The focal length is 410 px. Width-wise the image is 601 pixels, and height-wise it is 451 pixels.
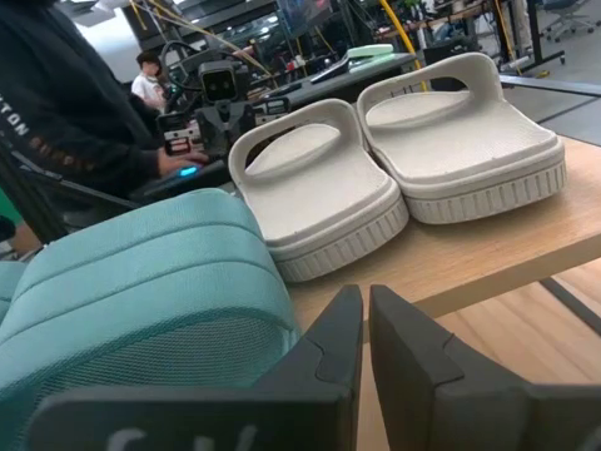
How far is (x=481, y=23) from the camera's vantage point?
4737 mm

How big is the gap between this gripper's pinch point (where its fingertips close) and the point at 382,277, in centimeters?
7.2

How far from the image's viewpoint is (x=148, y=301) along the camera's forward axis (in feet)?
0.42

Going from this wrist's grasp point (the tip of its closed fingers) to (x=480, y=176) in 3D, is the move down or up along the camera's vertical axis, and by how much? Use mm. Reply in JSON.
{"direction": "up", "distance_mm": 41}

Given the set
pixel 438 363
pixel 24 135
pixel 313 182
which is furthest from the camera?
pixel 24 135

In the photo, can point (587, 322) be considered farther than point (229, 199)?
Yes

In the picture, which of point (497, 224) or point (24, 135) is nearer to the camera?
point (497, 224)

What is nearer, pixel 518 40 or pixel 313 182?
pixel 313 182

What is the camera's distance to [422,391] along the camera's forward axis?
2.48 inches

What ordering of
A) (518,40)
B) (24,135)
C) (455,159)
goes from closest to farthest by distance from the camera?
(455,159), (24,135), (518,40)

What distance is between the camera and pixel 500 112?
0.24 metres

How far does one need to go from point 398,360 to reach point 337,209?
124 millimetres

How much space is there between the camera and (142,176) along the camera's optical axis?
754 millimetres

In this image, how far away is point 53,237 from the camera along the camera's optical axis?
734 millimetres

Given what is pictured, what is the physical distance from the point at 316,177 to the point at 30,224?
0.66 metres

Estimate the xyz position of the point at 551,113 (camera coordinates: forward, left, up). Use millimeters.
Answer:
(3054, -1996, 891)

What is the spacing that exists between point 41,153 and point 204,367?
71.1 cm

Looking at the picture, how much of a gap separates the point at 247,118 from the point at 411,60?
1.977 feet

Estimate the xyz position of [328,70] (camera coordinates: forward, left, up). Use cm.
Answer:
(115.8, -8.3, 44.3)

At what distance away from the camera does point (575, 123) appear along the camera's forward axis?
272.5cm

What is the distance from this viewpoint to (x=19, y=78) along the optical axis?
0.68 m

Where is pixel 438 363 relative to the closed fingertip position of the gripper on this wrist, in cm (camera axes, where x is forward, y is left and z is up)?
(-4.5, -0.3, -0.3)

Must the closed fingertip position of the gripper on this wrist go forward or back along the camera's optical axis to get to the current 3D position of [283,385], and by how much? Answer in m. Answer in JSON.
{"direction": "back", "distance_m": 0.052}

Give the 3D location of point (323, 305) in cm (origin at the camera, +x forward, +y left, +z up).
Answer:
(18.1, -1.1, -3.6)

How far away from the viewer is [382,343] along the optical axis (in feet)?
0.28

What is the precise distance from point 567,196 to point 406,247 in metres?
0.08

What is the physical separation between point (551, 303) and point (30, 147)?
2.515 feet
